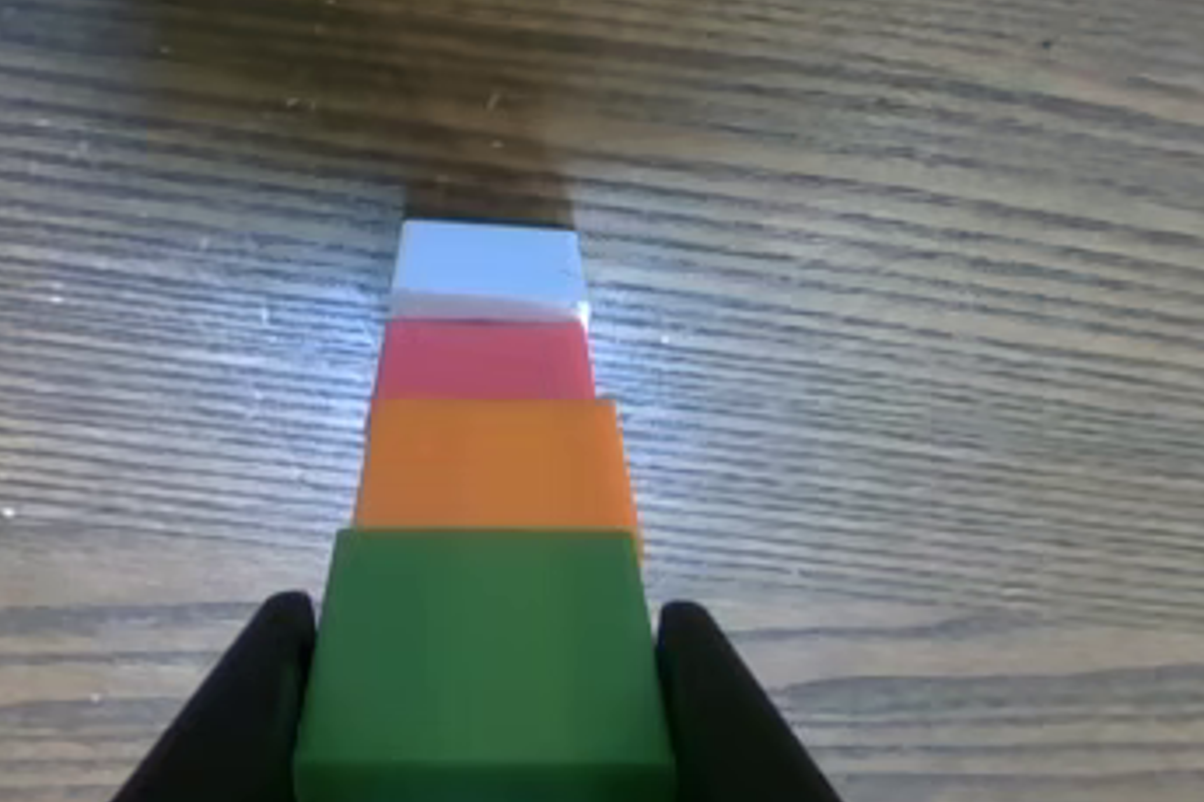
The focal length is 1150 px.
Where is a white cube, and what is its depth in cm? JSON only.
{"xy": [491, 271], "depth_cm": 15.6}
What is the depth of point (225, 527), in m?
0.192
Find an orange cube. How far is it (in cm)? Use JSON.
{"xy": [491, 474], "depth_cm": 10.9}
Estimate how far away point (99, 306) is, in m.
0.176
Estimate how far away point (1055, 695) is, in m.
0.208
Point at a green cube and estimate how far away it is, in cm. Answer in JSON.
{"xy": [481, 702], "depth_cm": 8.4}
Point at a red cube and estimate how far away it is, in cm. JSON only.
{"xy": [491, 358], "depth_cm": 13.8}
